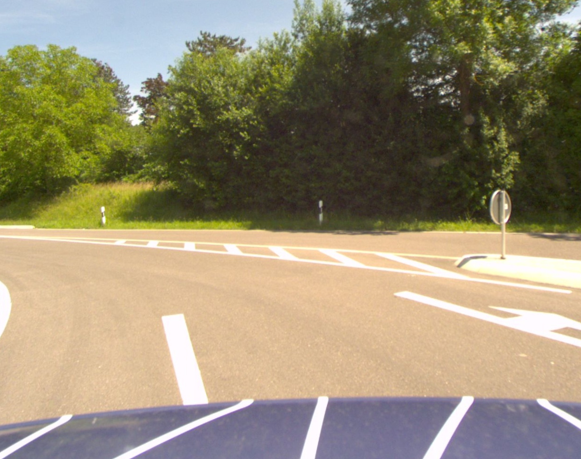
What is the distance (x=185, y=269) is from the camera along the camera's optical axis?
29.9 feet

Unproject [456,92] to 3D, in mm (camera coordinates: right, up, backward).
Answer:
(7091, 5803, -17173)

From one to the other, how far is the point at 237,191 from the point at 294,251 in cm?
1115

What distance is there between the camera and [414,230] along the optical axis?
14.2 meters

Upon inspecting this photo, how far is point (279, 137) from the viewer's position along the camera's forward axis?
804 inches

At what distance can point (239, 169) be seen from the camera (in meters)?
21.5

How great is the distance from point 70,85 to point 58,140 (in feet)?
27.4

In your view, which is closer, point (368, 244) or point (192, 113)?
point (368, 244)

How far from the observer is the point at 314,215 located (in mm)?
19832

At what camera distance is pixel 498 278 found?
6837mm

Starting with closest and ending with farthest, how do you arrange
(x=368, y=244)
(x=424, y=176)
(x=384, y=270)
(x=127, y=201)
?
(x=384, y=270)
(x=368, y=244)
(x=424, y=176)
(x=127, y=201)

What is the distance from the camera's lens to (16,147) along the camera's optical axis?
28231mm

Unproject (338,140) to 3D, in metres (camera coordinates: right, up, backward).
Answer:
(2.21, 4.00, -18.82)

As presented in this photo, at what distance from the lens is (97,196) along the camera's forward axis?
96.2 ft

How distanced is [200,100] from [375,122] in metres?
10.6

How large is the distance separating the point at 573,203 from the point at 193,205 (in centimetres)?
1797

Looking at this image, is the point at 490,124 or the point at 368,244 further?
the point at 490,124

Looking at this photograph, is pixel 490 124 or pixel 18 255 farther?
pixel 490 124

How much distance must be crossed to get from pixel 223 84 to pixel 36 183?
27.1 meters

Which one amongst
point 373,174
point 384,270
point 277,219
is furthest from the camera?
point 277,219

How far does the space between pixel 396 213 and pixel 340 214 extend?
2.70 meters

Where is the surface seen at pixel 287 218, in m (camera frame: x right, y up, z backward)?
(-0.06, 0.53, -19.97)

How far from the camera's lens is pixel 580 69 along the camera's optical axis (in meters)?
14.4
